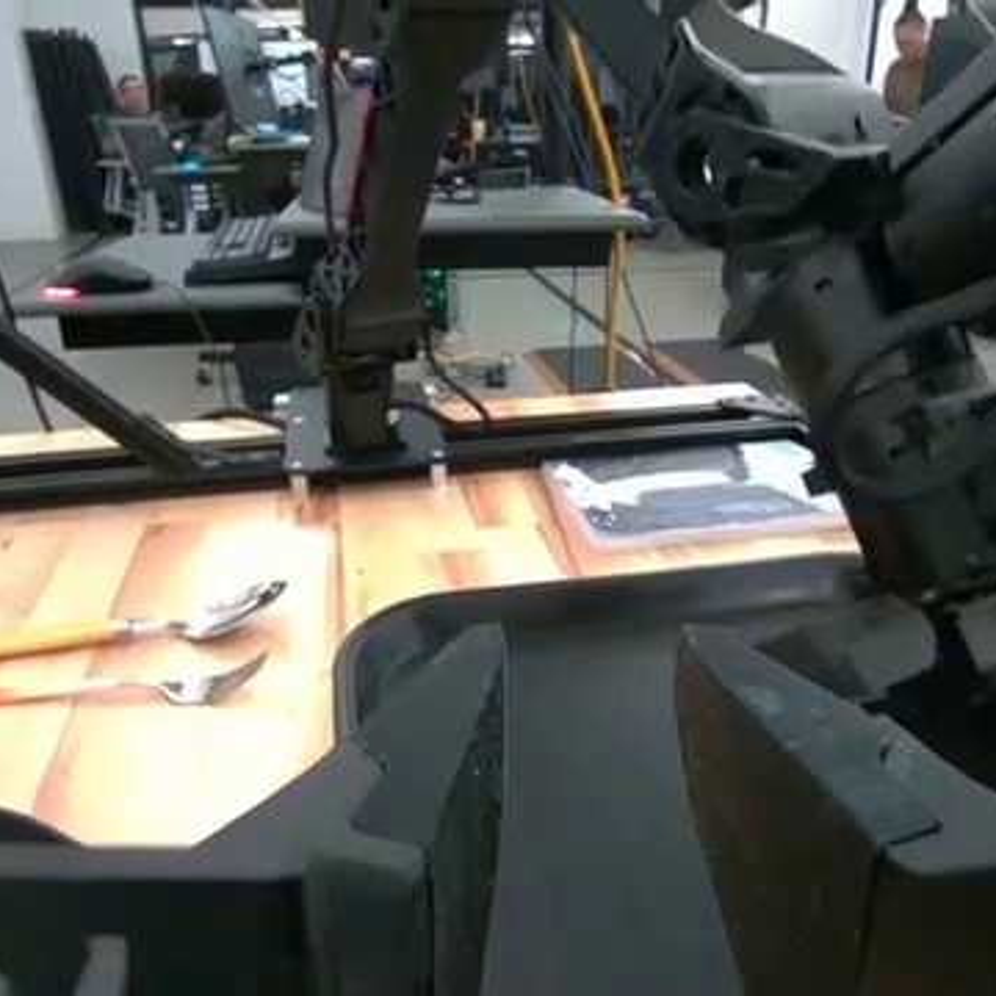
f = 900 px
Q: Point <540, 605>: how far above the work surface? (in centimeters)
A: 1.7 cm
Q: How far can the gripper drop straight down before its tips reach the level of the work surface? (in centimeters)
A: 23.2 cm
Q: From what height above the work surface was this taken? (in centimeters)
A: 29.6 cm
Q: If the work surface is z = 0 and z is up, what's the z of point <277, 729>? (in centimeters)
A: 0.0 cm
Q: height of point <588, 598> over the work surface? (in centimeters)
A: 1.7 cm
